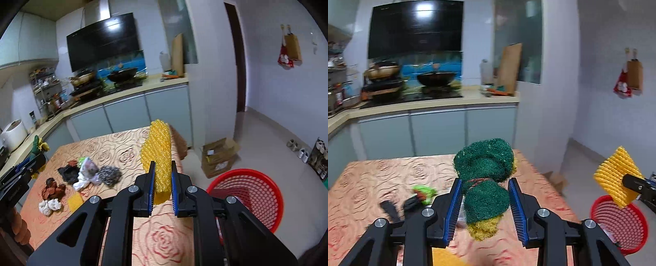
Which is the closer of the two, the kitchen counter @ (405, 106) or point (462, 239)?
point (462, 239)

What's the camera depth reading for point (515, 245) (millimetres)? No need to be exact.
about 229 millimetres

Tell me which of point (478, 66) and point (357, 91) sits nearer to the lens.
point (357, 91)

Next: depth of point (452, 13) minus depth of point (492, 203). (in millimetres) No need to be exact.
about 993 millimetres

Need depth of point (566, 92) from the camera. (in millimetres) No need to be exact.
about 945 millimetres

